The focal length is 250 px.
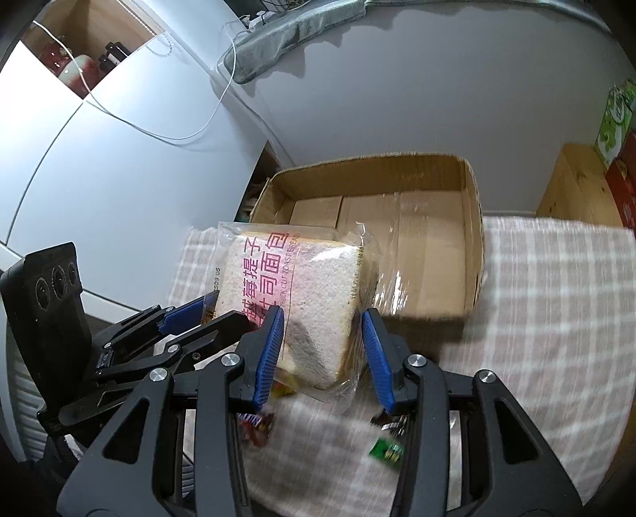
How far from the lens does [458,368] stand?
192mm

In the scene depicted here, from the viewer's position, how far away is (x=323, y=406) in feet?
0.769

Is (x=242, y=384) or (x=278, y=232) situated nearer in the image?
(x=242, y=384)

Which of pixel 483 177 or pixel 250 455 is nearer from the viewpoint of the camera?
pixel 250 455

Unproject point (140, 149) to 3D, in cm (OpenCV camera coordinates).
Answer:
(-37.9, -21.6, 38.2)

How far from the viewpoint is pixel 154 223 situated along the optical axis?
43.5 centimetres

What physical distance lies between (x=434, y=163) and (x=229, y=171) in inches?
21.94

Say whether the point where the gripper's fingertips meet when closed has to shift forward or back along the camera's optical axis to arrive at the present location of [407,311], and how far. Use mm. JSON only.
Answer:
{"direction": "forward", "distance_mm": 102}

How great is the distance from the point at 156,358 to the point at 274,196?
0.901ft

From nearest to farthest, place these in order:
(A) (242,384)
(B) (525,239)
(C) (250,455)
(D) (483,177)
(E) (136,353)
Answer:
(A) (242,384) → (E) (136,353) → (B) (525,239) → (C) (250,455) → (D) (483,177)

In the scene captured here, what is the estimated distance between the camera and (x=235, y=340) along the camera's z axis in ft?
0.443

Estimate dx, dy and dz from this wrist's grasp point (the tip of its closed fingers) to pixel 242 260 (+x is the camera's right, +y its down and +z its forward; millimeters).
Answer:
(-48, -31, 15)

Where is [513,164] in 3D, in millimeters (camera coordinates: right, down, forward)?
(622, -277, 563)

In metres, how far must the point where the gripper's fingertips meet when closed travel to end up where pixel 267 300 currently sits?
0.031

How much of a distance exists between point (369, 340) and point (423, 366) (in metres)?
0.033

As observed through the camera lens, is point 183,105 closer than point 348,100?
Yes

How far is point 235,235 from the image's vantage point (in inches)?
6.05

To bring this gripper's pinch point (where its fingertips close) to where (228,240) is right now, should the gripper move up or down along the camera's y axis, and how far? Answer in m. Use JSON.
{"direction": "up", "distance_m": 0.043}

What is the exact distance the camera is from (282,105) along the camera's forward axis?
0.612m

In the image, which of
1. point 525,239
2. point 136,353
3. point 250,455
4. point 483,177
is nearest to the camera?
point 136,353

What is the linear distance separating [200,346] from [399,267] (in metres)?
0.210

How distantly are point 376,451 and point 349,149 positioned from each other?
0.770 meters

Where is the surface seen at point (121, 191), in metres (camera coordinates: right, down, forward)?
(-0.394, -0.119, 0.358)

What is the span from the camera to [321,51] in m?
0.431

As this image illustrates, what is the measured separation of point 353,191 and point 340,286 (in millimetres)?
228

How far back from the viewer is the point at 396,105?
536 millimetres

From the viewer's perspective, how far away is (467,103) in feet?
1.481
